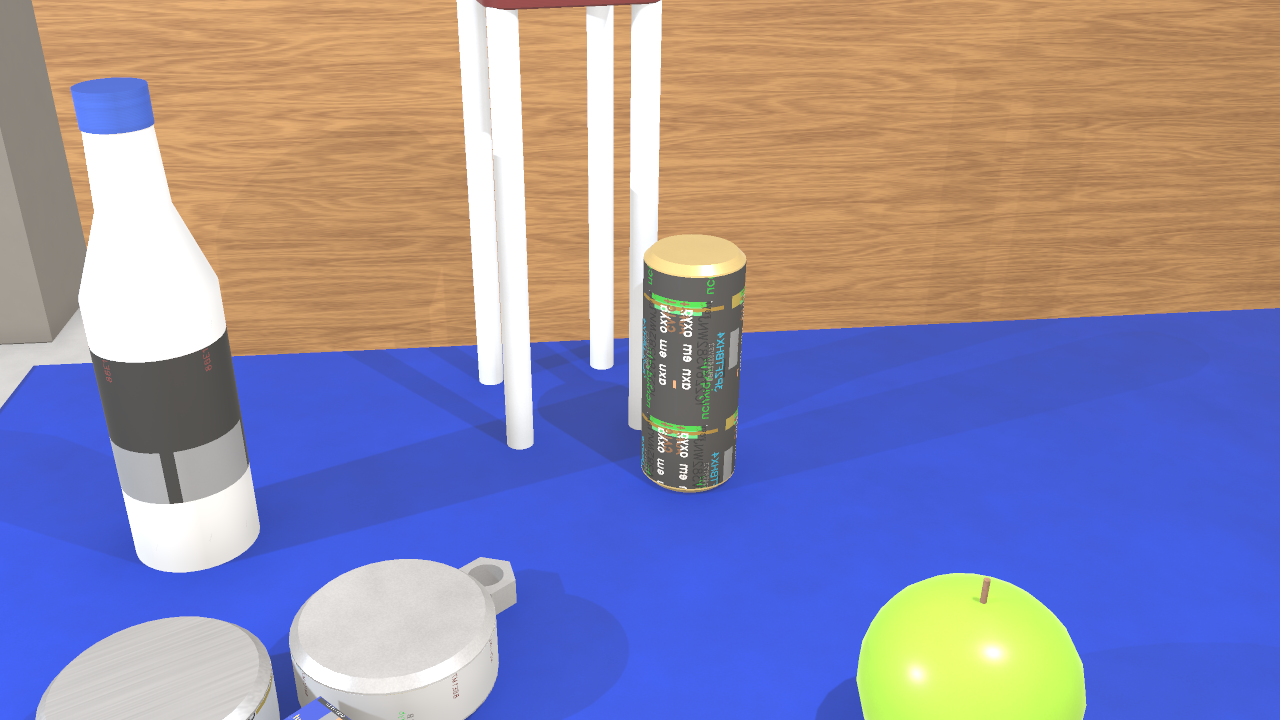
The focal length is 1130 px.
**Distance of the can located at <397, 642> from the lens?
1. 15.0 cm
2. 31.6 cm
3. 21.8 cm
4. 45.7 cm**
4

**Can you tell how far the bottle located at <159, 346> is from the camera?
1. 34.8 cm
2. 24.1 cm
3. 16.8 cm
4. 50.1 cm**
4

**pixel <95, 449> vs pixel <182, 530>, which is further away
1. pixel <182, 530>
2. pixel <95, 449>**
2

